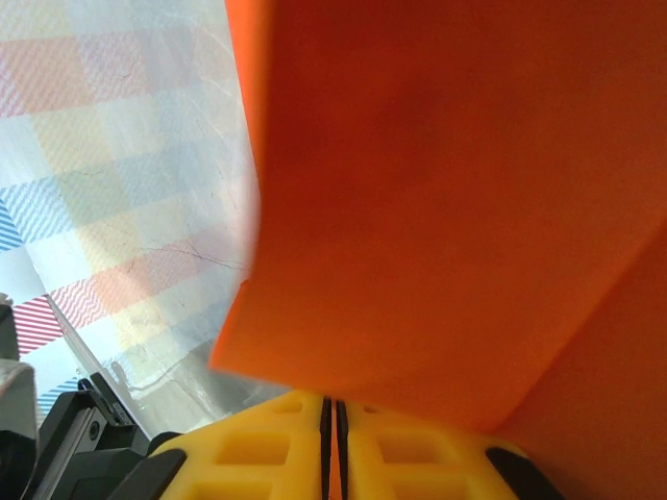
Depth-wise, of the surface at (89, 178) and the surface at (623, 97), the nearer is the surface at (623, 97).
The distance from the camera to the surface at (297, 253) is 7.7cm.
Looking at the surface at (326, 327) and the surface at (26, 169), the one further back is the surface at (26, 169).
The surface at (165, 235) appears at a camera distance of 14.0cm.
